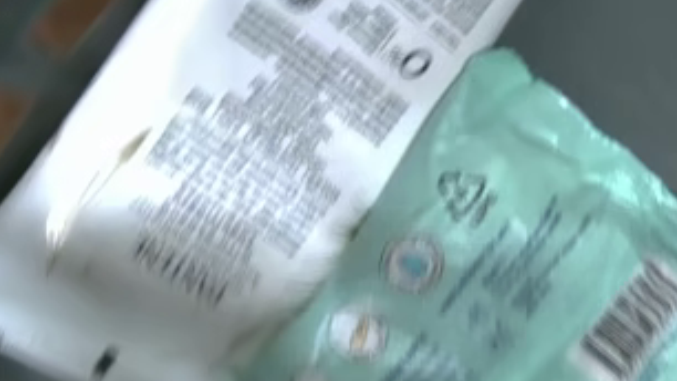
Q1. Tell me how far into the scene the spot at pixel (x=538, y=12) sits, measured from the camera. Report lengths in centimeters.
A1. Somewhere near 16.4 centimeters.

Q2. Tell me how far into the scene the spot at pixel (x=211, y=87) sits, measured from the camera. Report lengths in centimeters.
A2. Somewhere near 14.6 centimeters.

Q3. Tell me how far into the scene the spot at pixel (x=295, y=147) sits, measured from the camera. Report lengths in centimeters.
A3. Somewhere near 14.7 centimeters.

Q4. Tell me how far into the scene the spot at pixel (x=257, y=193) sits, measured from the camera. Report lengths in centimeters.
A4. Somewhere near 15.0 centimeters.

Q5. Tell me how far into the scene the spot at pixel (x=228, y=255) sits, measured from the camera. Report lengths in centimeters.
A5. Somewhere near 15.5 centimeters.

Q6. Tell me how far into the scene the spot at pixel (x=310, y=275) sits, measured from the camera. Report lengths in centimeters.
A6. Somewhere near 15.5 centimeters.

